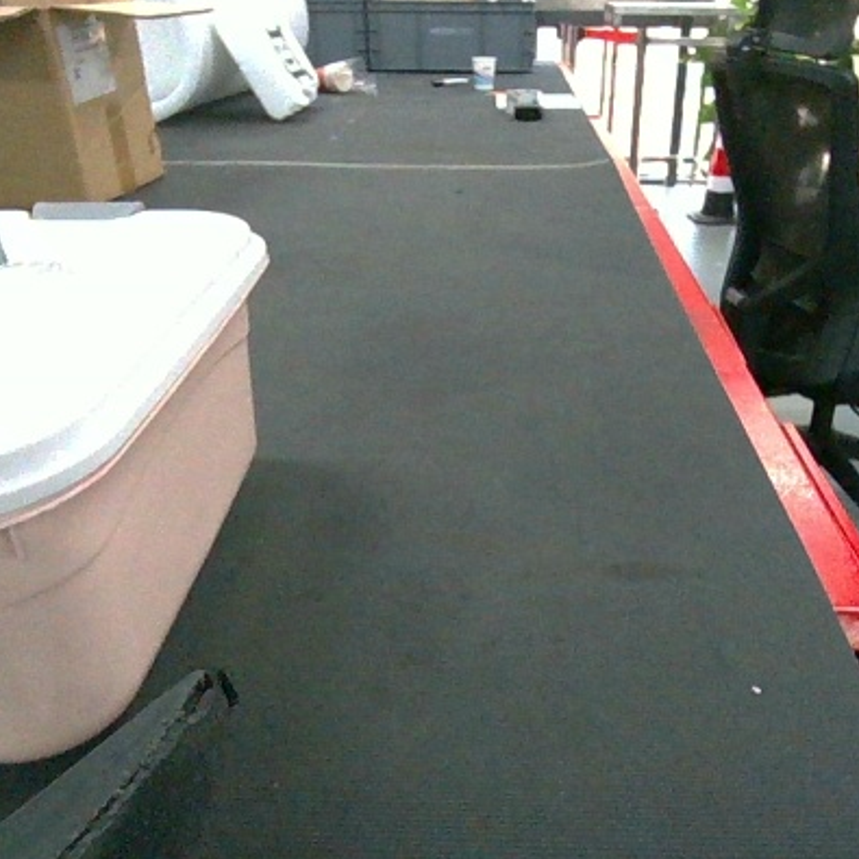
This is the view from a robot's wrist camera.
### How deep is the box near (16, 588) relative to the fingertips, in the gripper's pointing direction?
16.1 centimetres

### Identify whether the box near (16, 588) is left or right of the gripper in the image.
left

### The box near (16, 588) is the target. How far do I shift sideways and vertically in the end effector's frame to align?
left 17.4 centimetres, down 10.2 centimetres

